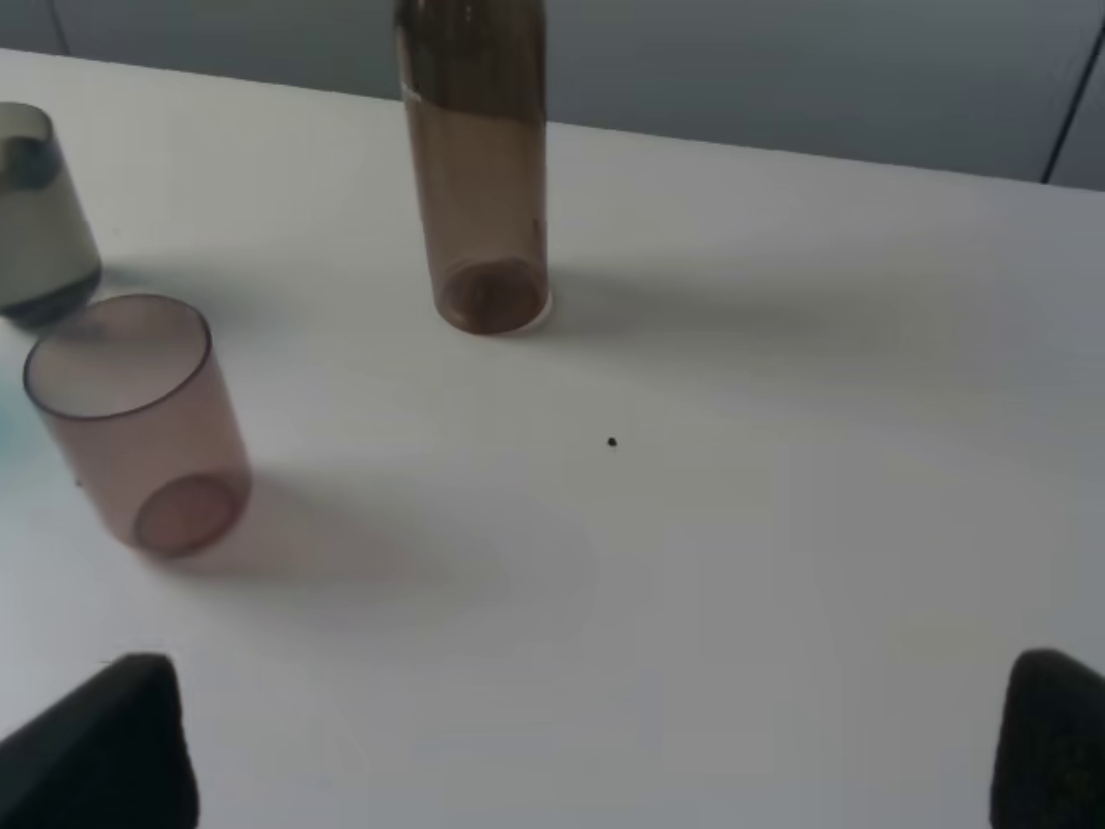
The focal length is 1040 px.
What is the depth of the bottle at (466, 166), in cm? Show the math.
True size ~ 6.2 cm
Edges: (414, 168), (545, 165)
Apparent size = sqrt((545 - 414)**2 + (168 - 165)**2) = 131 px
Depth = focal length * true size / apparent size = 1040 * 6.2 / 131 = 49.2 cm
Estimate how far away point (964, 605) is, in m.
0.419
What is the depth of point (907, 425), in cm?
48.8
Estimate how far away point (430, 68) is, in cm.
44.6
